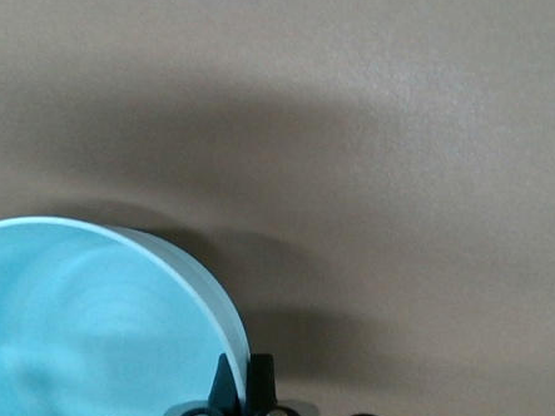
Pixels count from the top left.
**Question:** What's the camera depth reading for the surface at (197, 317)? Give it in meters.
**Answer:** 0.183m

**Question:** What's the camera depth reading for the blue bowl seen at (40, 350)? Give it in meters.
**Answer:** 0.189m

**Question:** What's the camera depth reading for the surface at (31, 231)? Give it in meters.
**Answer:** 0.151m

**Question:** What's the camera depth reading for the surface at (518, 348)? Give it in meters.
**Answer:** 0.174m

**Question:** What's the camera depth reading for the surface at (395, 401)? Give it in meters.
**Answer:** 0.179m

**Question:** What's the camera depth reading for the surface at (223, 331)? Give it in meters.
**Answer:** 0.140m

